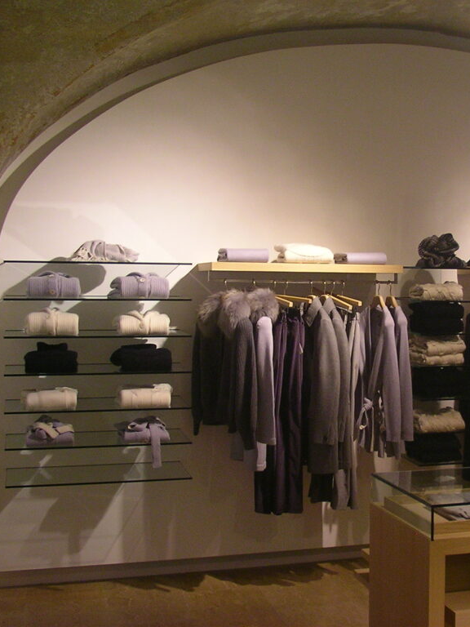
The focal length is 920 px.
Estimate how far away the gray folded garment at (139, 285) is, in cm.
438.6
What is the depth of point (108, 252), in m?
4.568
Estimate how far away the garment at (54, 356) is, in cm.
423.9
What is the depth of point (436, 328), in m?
4.998
